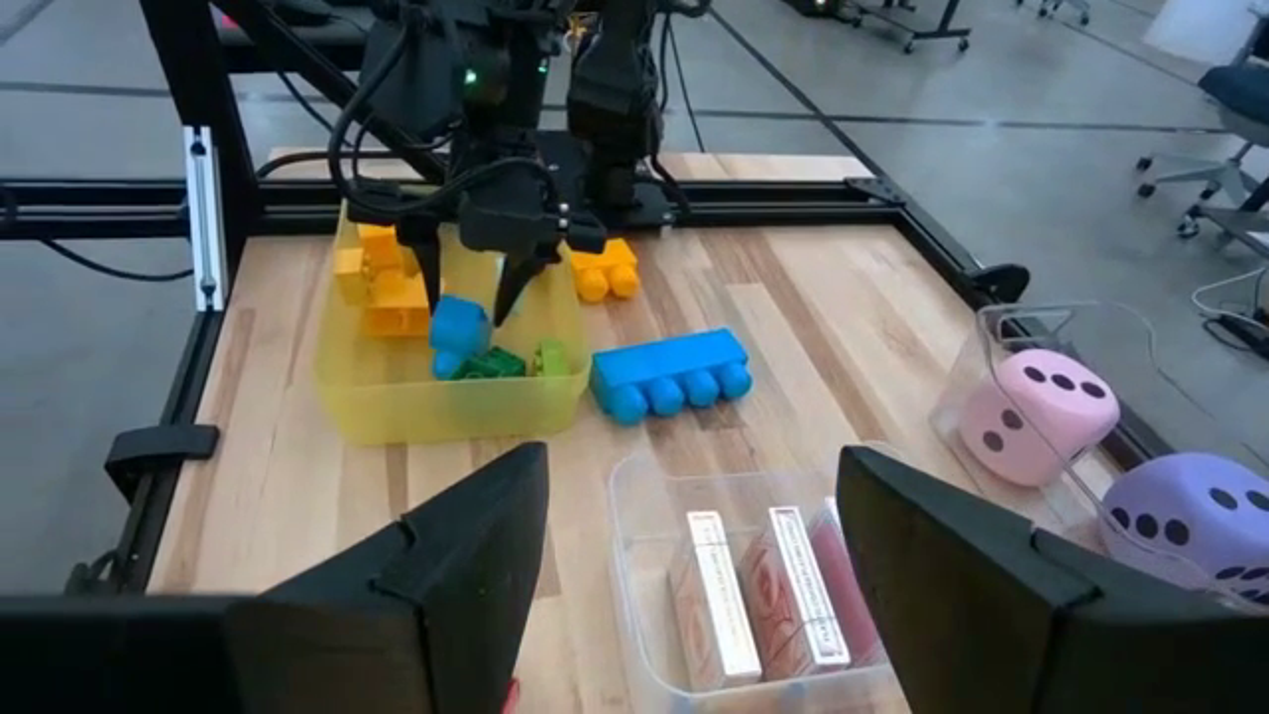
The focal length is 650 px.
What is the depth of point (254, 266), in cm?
57.8
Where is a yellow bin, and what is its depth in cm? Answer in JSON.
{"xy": [389, 405], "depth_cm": 42.5}
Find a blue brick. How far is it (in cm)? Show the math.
Pixel: (681, 369)
Endpoints: (594, 393), (745, 360)
Span in the image = √((745 - 594)² + (393 - 360)²) = 155 px
Actual span ≈ 12.9 cm
Distance from the camera = focal length × actual span / span in the image = 650 × 12.9 / 155 = 54.1 cm
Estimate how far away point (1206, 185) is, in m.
3.39
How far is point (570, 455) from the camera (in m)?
0.48
